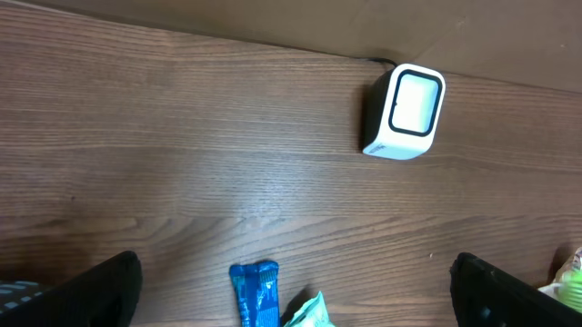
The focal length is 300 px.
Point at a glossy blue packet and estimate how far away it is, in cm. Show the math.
Pixel: (253, 277)
Edges: (236, 295), (276, 294)
Apparent size = √((276 - 236)² + (295 - 294)²) = 40 px
True size ≈ 5.0 cm
Depth = focal length · true size / apparent size = 300 · 5.0 / 40 = 37.5 cm
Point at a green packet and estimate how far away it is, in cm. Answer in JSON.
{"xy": [312, 310], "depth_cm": 37.9}
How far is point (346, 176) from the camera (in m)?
0.447
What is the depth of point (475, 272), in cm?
8.0
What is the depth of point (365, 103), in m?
0.476
